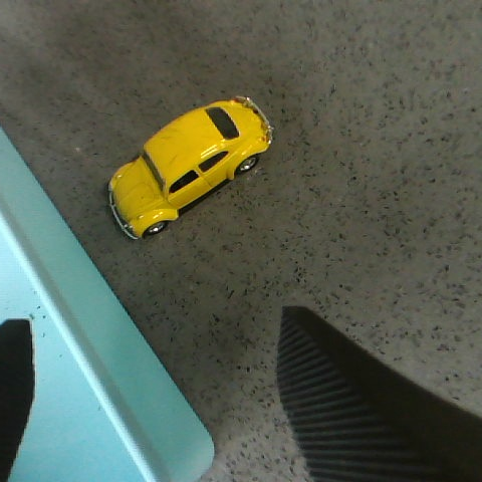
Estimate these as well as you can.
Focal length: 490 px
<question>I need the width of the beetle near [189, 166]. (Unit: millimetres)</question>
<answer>About 47 millimetres</answer>
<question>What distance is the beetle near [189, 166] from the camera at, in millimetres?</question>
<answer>About 280 millimetres</answer>
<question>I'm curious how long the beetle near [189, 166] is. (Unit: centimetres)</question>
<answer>About 11.2 centimetres</answer>
